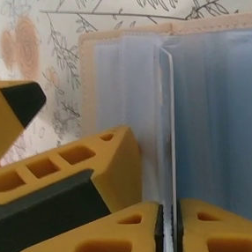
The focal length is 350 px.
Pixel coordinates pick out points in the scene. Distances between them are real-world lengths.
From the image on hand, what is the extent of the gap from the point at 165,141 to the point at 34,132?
0.157 meters

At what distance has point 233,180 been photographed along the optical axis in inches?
4.12

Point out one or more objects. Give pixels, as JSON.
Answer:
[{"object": "thin pale card", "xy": [167, 136]}]

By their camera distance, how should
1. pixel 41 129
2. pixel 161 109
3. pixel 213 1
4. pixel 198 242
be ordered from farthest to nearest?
1. pixel 41 129
2. pixel 161 109
3. pixel 213 1
4. pixel 198 242

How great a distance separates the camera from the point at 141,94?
0.134 metres

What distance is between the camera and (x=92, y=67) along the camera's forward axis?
0.546 ft

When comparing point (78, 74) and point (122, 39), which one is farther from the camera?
point (78, 74)

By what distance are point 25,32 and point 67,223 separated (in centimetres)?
16.9

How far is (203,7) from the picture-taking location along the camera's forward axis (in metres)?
0.104

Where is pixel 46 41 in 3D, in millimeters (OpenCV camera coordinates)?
(-47, -51, 211)

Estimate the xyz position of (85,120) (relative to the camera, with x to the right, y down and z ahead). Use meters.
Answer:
(-0.021, -0.003, 0.183)

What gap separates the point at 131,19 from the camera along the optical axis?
137 mm

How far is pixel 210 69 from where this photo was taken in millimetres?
103

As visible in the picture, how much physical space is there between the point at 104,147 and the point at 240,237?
0.195ft

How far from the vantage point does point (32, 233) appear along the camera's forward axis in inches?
3.78

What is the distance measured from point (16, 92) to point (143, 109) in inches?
3.96

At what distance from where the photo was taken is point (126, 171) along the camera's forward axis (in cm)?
12.1

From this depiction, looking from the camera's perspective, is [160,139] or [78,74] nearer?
[160,139]
